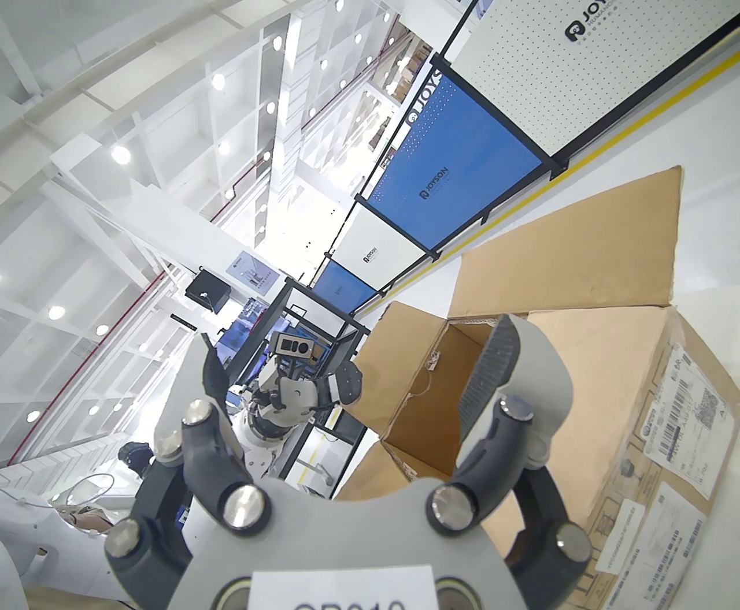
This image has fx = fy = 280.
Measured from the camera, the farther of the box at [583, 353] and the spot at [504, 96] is the spot at [504, 96].
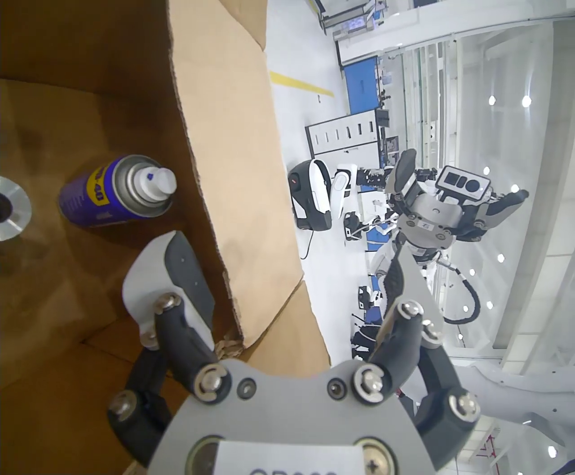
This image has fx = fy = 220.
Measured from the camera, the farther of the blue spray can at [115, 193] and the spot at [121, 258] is the spot at [121, 258].
